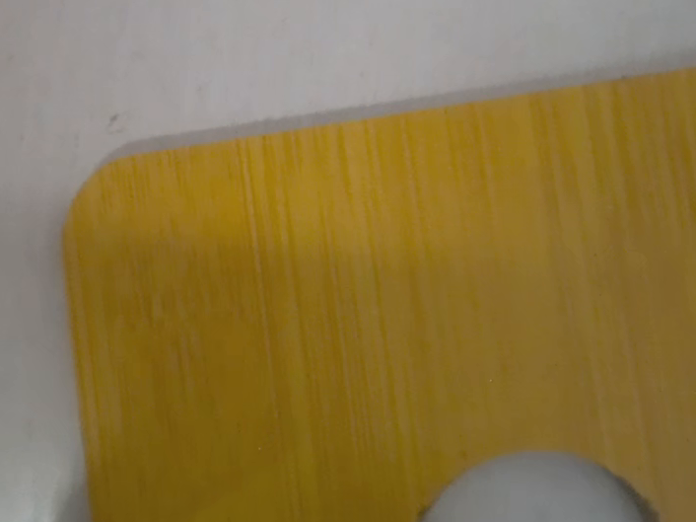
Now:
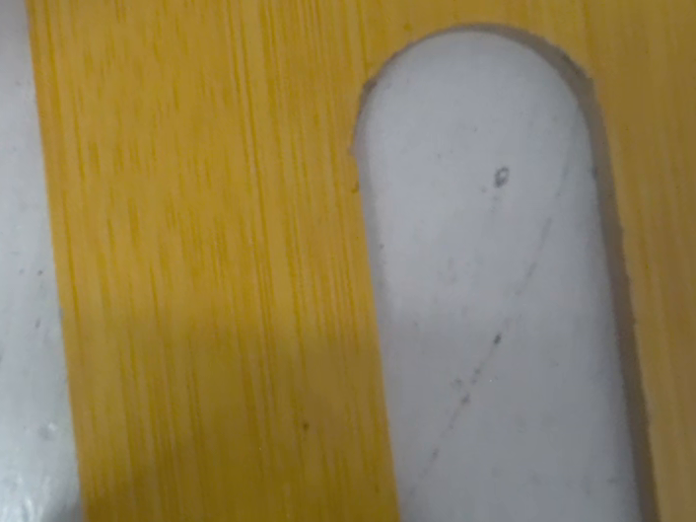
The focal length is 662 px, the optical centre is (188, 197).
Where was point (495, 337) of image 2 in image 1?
out of view
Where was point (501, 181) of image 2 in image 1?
out of view
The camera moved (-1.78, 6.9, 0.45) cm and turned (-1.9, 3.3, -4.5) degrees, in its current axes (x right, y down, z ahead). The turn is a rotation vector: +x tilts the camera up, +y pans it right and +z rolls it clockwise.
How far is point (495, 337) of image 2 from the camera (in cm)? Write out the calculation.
In image 1: out of view, so can't triangulate
Estimated depth ≈ 9.7 cm
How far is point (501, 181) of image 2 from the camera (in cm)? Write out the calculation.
In image 1: out of view, so can't triangulate
Estimated depth ≈ 9.8 cm
